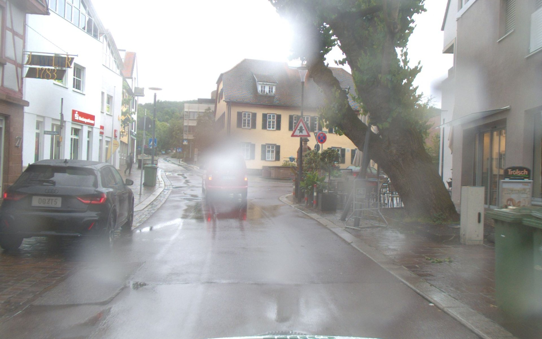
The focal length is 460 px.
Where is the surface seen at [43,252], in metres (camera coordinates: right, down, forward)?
(-3.66, 1.30, 7.22)

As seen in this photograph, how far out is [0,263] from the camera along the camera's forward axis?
6.86 meters

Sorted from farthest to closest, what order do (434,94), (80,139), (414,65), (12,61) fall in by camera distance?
(434,94)
(80,139)
(12,61)
(414,65)

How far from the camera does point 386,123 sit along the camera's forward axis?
10.5 metres

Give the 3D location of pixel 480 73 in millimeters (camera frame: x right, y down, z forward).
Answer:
(7237, -3143, 16105)

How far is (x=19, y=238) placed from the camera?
711 centimetres

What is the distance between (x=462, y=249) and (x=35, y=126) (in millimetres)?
22445

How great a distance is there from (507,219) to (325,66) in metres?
8.63

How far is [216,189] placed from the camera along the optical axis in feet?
59.0

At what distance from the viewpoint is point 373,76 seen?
10074 millimetres

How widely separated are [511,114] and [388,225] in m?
5.56

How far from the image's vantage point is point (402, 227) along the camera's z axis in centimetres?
1091

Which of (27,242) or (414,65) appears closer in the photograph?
(27,242)

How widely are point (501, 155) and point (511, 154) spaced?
7.83 ft

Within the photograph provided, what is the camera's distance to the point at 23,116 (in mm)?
13439

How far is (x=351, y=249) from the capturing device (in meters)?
8.31

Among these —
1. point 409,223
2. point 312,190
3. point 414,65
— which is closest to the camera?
point 414,65

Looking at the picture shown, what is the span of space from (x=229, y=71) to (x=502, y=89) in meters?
39.0

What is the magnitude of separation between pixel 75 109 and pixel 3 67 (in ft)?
53.3

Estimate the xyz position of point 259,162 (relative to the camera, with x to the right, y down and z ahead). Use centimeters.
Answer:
(-164, -42, 4736)

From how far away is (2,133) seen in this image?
12591 mm

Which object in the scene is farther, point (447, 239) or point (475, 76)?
point (475, 76)

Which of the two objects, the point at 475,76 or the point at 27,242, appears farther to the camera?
the point at 475,76
